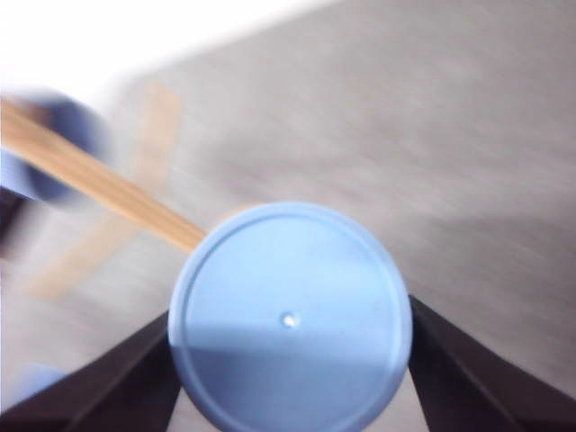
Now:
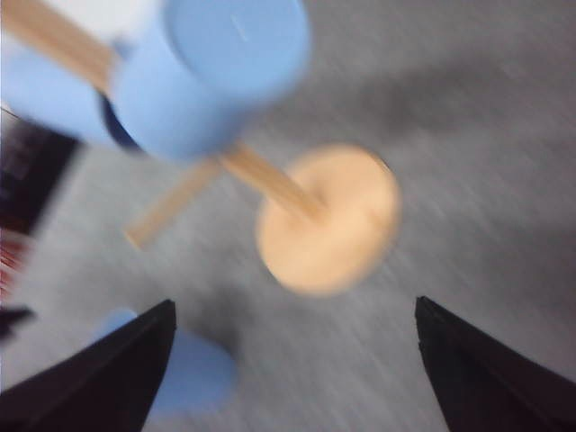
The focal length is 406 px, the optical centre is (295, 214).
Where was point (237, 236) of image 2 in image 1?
hidden
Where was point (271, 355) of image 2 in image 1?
[190, 418]
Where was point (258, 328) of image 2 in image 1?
hidden
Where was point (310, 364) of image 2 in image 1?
out of view
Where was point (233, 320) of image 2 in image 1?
hidden
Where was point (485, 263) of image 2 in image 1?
hidden
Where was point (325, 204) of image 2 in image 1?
hidden
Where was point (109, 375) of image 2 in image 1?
on the gripper
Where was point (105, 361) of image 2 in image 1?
on the gripper
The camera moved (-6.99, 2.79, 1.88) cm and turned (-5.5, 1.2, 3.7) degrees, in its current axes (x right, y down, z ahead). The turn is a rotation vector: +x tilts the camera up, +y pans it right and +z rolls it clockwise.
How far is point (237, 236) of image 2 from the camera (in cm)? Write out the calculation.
In image 1: hidden, so can't triangulate
Depth ≈ 46.1 cm
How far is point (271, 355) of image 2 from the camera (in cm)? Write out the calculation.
In image 1: (190, 418)
Lens distortion: small
Without the rotation = (190, 418) rotated by (5.5, -1.2, -3.7) degrees = (197, 378)
Disparity in x = 197 - 271 = -74 px
Pixels from centre = 197 - 295 = -98 px
Depth = (focal length × move right - pixels from centre × move ahead) / disparity = (406 × (-6.99) - (-98) × 1.88) / (-74) = (-2837.94 - (-184.24)) / (-74) = -2653.7 / (-74) = 35.9 cm
